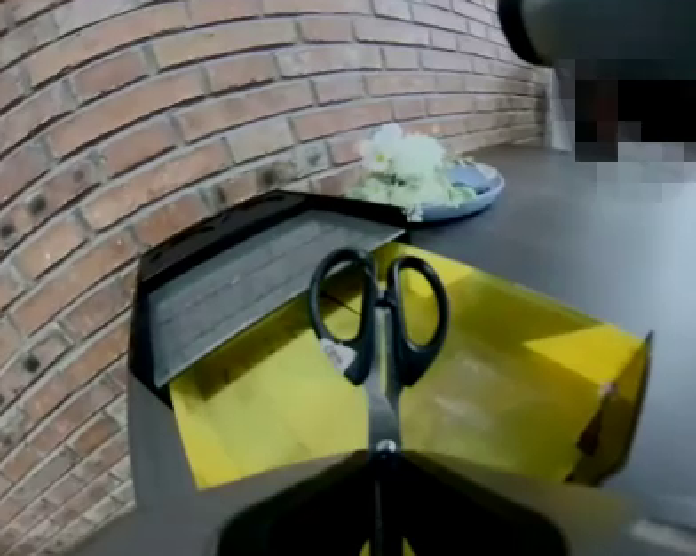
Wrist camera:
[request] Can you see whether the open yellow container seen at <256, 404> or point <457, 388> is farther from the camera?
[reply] the open yellow container seen at <256, 404>
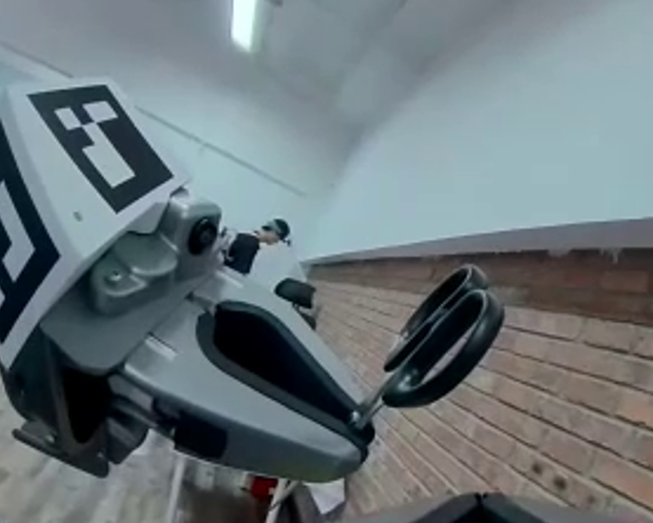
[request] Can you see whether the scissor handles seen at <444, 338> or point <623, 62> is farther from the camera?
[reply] point <623, 62>
